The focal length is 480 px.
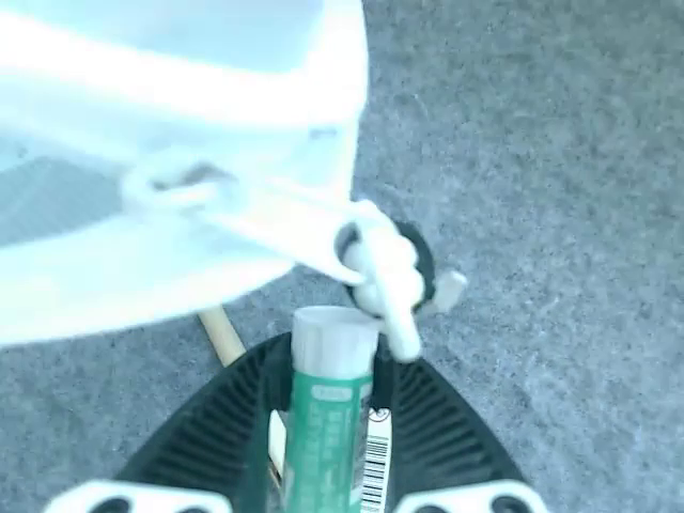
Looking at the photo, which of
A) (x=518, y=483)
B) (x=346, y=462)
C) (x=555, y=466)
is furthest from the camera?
(x=555, y=466)

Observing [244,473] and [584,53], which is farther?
[584,53]

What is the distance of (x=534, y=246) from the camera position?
0.21m

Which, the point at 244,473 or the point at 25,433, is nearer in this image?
the point at 244,473

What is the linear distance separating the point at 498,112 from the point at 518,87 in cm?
1.5

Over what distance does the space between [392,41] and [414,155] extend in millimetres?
55

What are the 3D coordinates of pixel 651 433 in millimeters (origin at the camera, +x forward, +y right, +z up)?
(196, 121, -72)

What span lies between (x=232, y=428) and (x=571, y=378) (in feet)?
0.52

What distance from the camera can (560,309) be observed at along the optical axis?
20.4 cm

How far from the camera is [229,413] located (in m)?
0.09

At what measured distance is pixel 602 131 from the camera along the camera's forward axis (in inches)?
8.42

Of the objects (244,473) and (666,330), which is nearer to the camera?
(244,473)

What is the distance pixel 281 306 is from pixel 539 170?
128 mm

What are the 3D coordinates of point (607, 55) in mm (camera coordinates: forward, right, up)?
(218, 114, 91)

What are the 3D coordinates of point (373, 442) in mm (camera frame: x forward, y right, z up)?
(186, 7, -72)

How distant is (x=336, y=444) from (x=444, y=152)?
14.7 cm

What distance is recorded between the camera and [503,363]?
202 mm

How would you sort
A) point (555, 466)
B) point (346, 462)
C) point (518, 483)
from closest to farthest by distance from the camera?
point (518, 483) → point (346, 462) → point (555, 466)

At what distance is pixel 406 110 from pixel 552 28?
0.251 ft

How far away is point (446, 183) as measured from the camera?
0.702ft

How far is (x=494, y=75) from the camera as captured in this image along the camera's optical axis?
0.720 ft

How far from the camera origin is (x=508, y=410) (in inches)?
7.86

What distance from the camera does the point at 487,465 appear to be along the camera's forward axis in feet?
0.27
